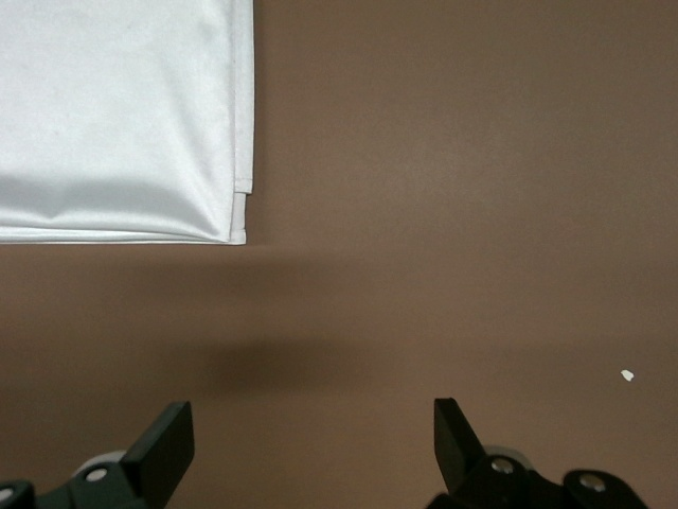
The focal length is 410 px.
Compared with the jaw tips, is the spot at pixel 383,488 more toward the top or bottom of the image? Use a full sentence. The spot at pixel 383,488 is closer to the bottom edge than the jaw tips.
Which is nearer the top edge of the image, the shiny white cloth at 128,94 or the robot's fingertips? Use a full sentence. The shiny white cloth at 128,94 is nearer the top of the image than the robot's fingertips.
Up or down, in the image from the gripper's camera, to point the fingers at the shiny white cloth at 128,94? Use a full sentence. For the fingers to point right at the shiny white cloth at 128,94, the wrist-cam view says move up.
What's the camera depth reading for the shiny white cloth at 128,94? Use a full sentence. From the viewpoint of this photo, the shiny white cloth at 128,94 is 29.8 centimetres away.
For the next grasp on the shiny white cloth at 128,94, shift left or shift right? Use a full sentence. The shiny white cloth at 128,94 is positioned to the gripper's left.
